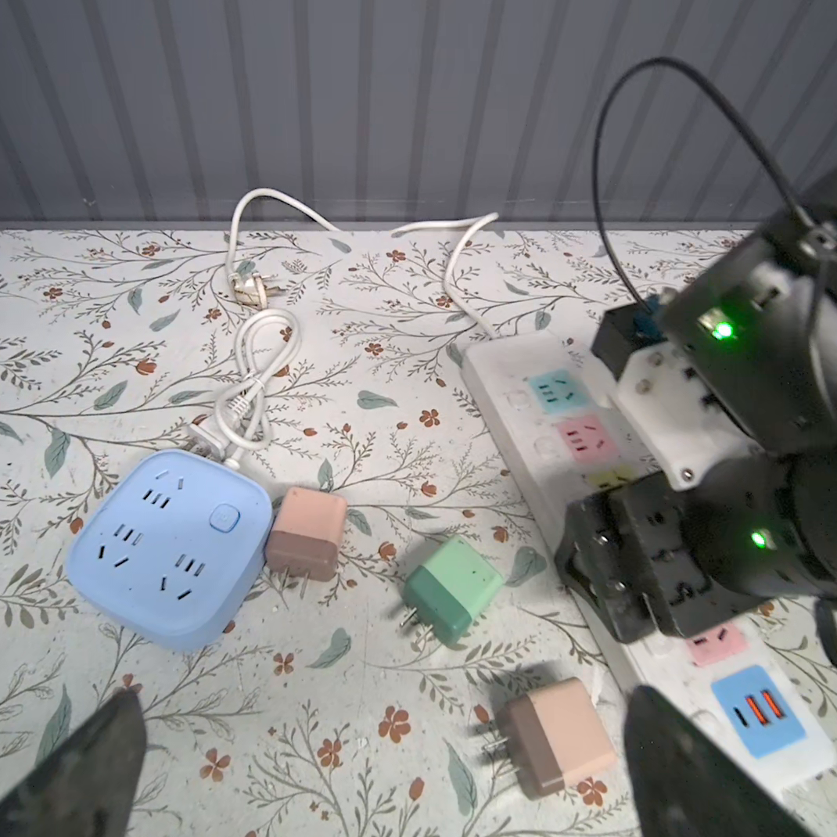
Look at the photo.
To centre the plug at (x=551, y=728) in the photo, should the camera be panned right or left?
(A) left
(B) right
B
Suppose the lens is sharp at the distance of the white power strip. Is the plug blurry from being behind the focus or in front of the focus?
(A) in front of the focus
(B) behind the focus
A
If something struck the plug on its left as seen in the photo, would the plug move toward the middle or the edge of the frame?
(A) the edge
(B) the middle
A
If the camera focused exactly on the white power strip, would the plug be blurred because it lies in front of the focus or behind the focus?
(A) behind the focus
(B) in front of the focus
B
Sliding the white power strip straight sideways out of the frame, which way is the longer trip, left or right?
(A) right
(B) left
B
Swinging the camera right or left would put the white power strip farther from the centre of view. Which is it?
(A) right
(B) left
B
